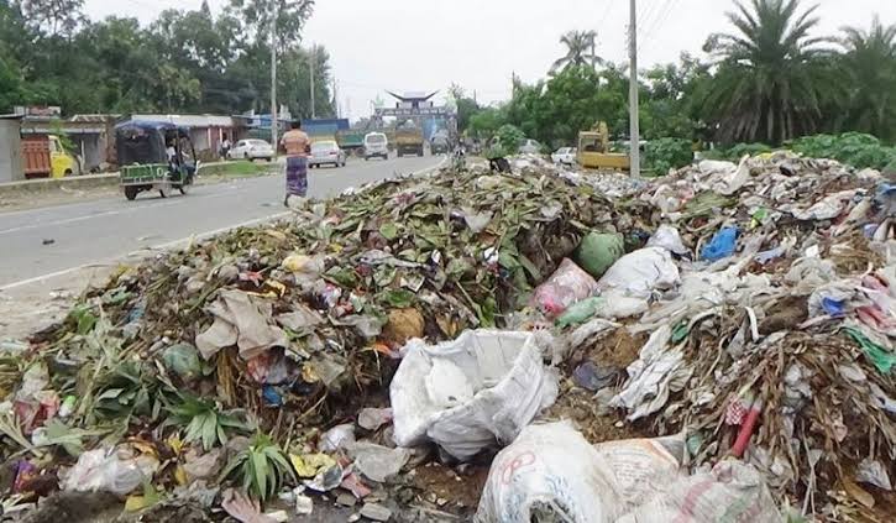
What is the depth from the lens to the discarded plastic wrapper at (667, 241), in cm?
734.4
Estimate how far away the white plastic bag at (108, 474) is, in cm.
356.6
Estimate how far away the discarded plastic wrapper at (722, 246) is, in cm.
751.2
